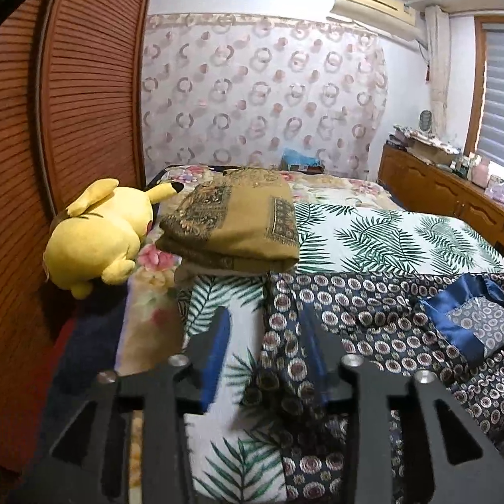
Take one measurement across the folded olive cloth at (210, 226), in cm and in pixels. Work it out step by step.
True size ≈ 16.8 cm
Opposite edges: (162, 233), (295, 215)
Apparent size = sqrt((295 - 162)^2 + (233 - 215)^2) = 134 px
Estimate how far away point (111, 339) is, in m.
0.427
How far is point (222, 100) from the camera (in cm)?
172.2
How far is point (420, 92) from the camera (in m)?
1.748
